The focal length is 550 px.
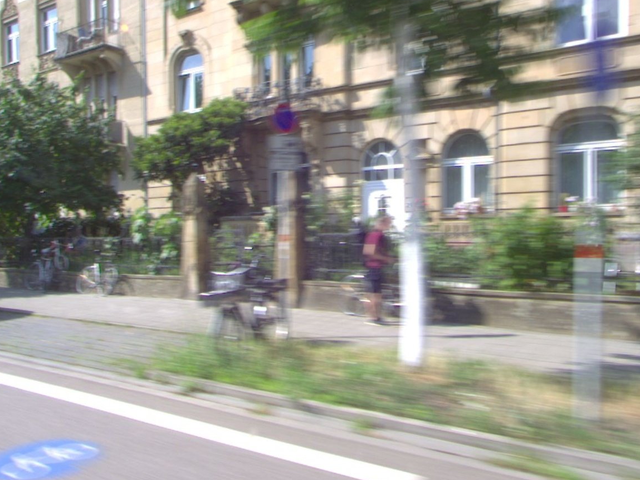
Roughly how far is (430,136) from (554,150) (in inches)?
126

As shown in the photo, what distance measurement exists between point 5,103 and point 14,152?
48.7 inches

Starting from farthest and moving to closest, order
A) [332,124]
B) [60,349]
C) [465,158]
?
[332,124] > [465,158] > [60,349]

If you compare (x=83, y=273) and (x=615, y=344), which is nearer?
(x=615, y=344)

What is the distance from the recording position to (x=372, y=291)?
8.30 meters

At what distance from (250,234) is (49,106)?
634cm

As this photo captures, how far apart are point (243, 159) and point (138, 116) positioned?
590 cm

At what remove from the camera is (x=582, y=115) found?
1261 cm

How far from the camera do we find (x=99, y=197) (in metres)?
16.4

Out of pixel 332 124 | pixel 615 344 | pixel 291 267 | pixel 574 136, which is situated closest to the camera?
pixel 615 344

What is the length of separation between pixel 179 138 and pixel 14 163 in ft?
13.8

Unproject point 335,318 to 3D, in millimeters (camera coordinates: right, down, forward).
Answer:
(255, 1245, 9003)

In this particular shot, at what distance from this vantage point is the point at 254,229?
15695 millimetres

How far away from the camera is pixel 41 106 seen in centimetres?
1596

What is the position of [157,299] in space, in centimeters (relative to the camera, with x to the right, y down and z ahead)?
(-348, 122, 1183)

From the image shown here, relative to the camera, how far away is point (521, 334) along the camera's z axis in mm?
7608

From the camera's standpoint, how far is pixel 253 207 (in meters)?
17.9

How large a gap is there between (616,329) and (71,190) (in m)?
13.5

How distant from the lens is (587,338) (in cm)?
730

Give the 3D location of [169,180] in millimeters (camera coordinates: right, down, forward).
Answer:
(-4548, -1727, 16621)

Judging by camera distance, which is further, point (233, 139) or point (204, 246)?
point (233, 139)

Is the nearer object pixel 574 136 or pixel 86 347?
pixel 86 347

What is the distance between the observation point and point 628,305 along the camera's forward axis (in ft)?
23.5
